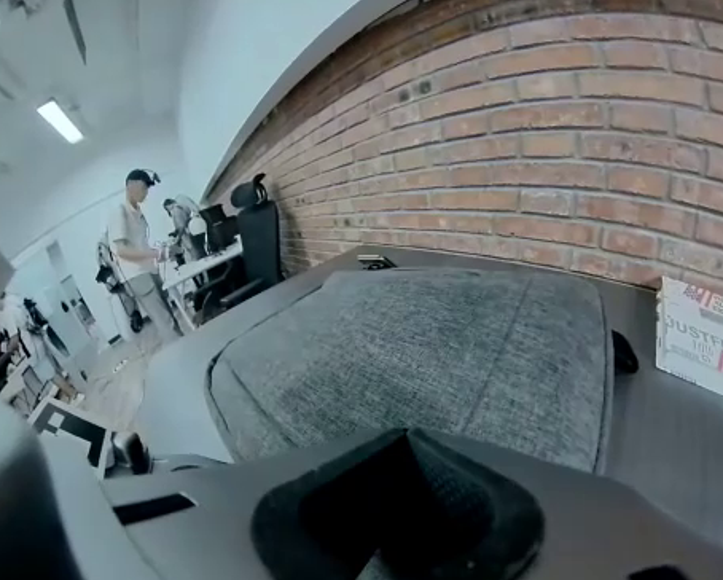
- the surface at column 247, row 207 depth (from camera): 143 cm
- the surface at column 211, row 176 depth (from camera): 211 cm
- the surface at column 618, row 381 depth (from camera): 18 cm
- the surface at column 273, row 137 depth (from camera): 118 cm
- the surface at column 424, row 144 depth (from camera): 57 cm
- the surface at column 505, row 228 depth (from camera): 50 cm
